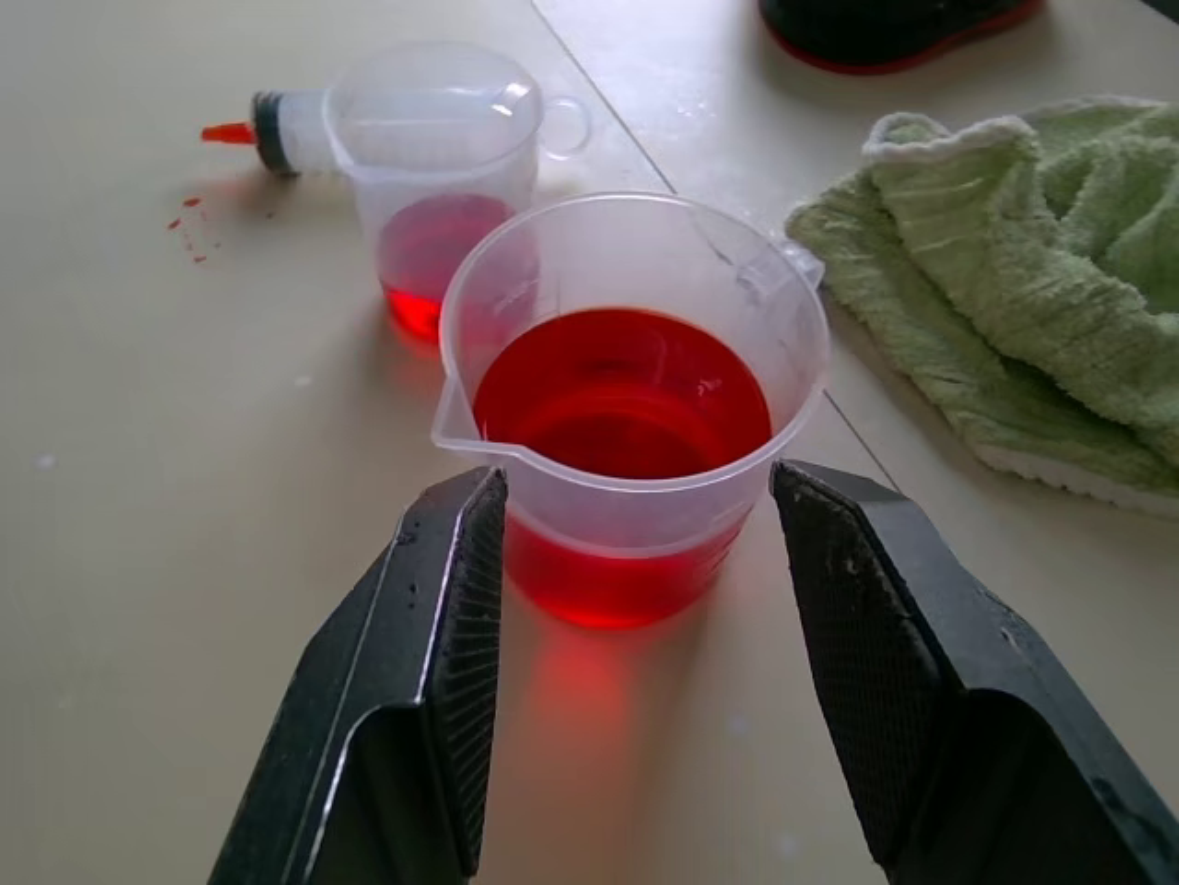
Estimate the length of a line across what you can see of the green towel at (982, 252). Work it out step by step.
Actual size ≈ 13.4 cm
Endpoints: (982, 124), (982, 460)
Size in pixels = 460 − 124 = 336 px
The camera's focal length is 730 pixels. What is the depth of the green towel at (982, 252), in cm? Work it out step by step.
Depth = focal length × actual size / size in pixels = 730 × 13.4 / 336 = 29.1 cm
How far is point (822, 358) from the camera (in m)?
0.179
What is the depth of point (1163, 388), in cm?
25.8
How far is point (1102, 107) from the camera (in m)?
0.384
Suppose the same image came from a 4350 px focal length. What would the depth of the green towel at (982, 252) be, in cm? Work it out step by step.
Depth = focal length × actual size / size in pixels = 4350 × 13.4 / 336 = 173.5 cm
